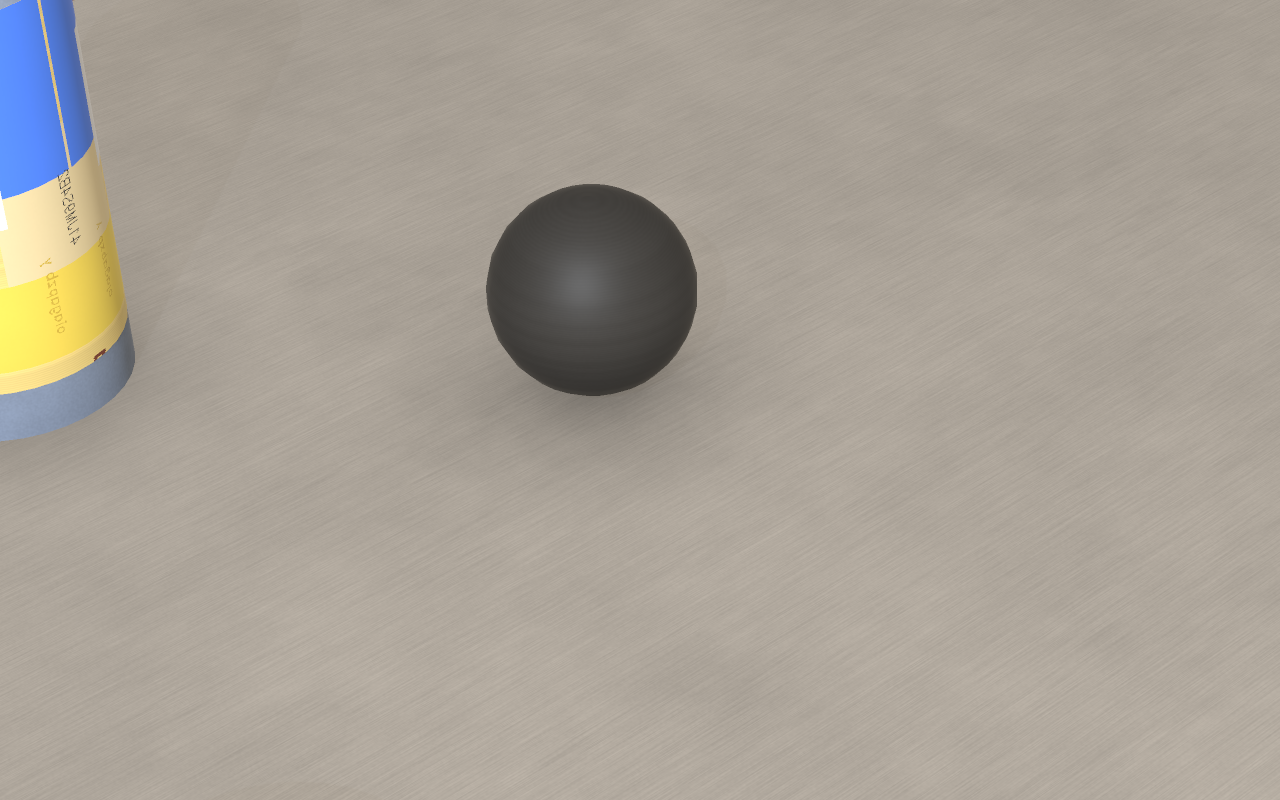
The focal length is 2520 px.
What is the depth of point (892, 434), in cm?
66.6
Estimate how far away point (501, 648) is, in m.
0.601
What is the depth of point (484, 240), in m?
0.753
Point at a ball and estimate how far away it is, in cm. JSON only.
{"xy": [592, 290], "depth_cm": 64.7}
